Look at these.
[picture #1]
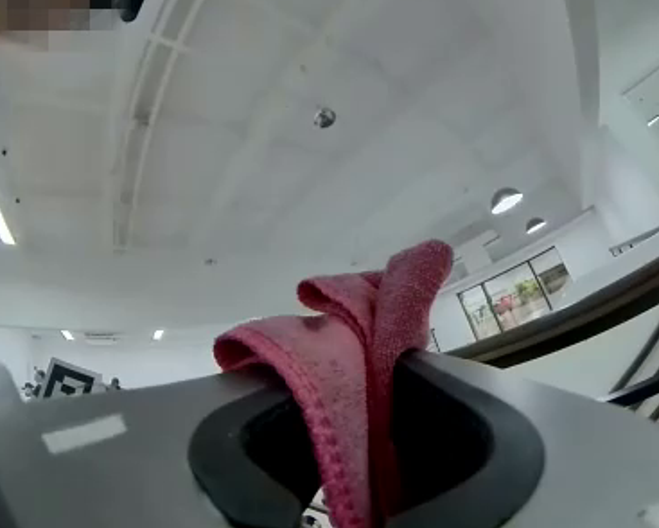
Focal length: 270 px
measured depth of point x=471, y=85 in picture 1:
2.6 m
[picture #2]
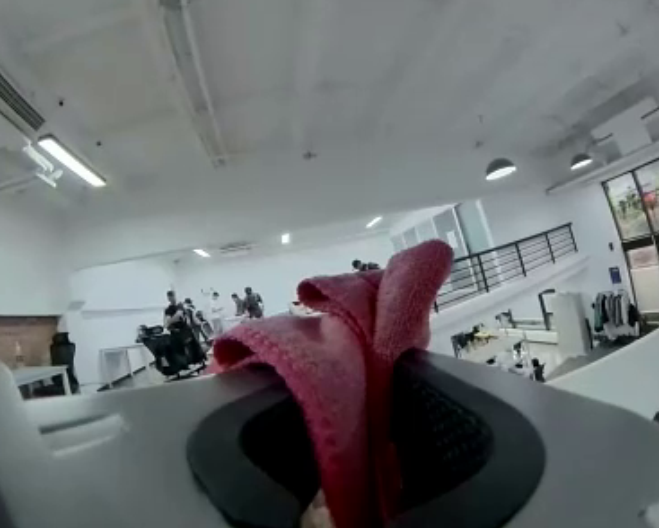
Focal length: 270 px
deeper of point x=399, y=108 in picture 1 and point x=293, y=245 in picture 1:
point x=293, y=245 in picture 1
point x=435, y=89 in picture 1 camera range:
2.6 m
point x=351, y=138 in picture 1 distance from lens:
3.2 m
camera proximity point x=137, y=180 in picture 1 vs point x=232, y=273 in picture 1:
point x=137, y=180 in picture 1
